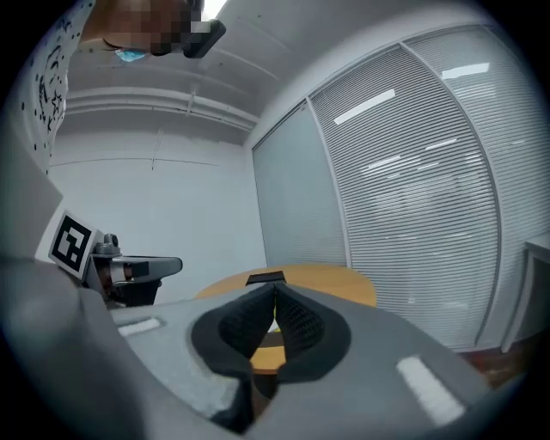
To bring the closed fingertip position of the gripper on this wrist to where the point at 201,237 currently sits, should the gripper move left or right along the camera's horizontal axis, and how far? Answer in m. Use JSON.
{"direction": "left", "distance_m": 0.919}

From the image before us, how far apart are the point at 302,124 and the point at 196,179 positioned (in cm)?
150.3

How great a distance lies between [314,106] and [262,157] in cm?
95.2

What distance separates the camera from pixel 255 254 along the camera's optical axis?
180.6 centimetres

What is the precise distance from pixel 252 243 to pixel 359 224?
4.623 feet

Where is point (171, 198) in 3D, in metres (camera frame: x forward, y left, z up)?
(1.351, 1.293, 0.261)

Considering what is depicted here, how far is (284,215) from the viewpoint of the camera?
4.859ft

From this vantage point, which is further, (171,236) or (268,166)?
(268,166)

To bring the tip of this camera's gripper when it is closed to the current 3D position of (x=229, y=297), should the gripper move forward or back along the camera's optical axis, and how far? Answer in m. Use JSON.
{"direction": "back", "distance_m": 0.032}

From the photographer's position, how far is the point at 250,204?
1.941 m

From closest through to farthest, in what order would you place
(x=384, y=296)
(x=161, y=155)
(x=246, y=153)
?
(x=384, y=296), (x=161, y=155), (x=246, y=153)

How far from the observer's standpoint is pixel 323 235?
1.113 meters

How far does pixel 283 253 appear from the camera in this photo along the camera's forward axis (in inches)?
59.72

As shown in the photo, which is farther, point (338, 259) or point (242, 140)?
point (242, 140)

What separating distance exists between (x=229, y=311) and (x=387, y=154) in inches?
44.58

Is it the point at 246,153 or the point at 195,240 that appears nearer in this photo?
the point at 195,240

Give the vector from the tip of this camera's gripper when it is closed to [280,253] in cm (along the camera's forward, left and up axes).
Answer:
(143.9, -6.7, -35.0)

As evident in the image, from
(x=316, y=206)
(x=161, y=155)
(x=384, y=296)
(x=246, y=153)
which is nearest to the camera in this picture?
(x=384, y=296)

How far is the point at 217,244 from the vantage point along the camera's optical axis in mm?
1591

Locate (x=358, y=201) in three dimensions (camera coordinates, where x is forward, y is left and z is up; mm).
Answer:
(871, -622, 138)

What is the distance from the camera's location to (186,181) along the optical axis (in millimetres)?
1495

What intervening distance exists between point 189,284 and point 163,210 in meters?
0.938

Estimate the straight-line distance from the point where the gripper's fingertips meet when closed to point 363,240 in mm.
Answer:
1001

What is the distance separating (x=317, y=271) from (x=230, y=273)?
1.197 meters

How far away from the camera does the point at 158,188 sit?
1.266 m

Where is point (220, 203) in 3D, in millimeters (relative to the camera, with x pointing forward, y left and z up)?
(1723, 770, 233)

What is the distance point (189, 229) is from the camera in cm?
142.2
